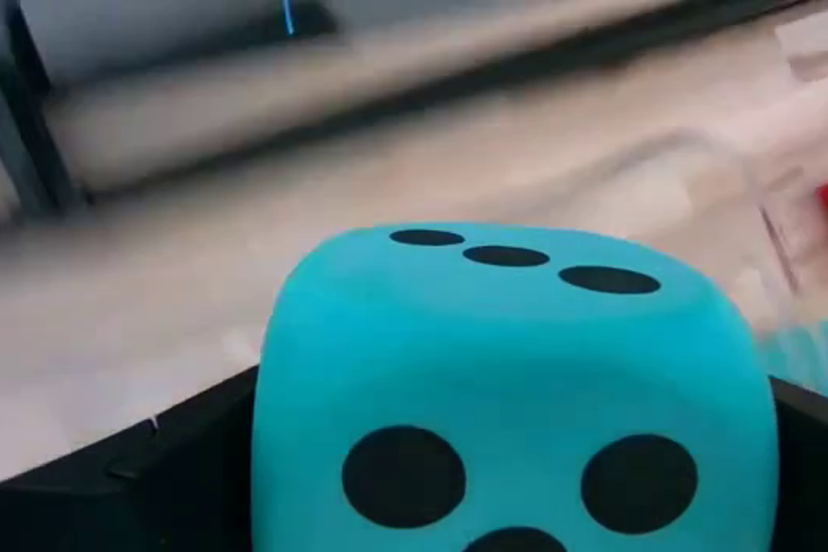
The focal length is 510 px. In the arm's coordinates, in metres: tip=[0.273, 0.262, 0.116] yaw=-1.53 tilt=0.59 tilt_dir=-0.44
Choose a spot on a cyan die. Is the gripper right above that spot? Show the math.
Cyan die: pixel (514, 415)
Spot straight below the gripper: (499, 378)
Offset right in the image ~ -0.012 m, ignoring height (the point only appears right of the landing spot because of the viewpoint)
Offset up in the image ~ -0.006 m
Image right, in the arm's axes = (cos(yaw), sin(yaw)) = (cos(-1.53), sin(-1.53)) = (0.041, -0.999)
Image up, in the arm's axes = (-sin(yaw), cos(yaw)) = (0.999, 0.041)
Move = offset right * image right + offset up * image up = -0.012 * (0.041, -0.999) + (-0.006) * (0.999, 0.041) = (-0.006, 0.012) m
Goal = tip + move = (0.273, 0.262) + (-0.006, 0.012) = (0.267, 0.274) m
Distance to move = sqrt((-0.006)**2 + 0.012**2) = 0.013 m
Lined up (within 0.02 m)? 0.013 < 0.02, so yes
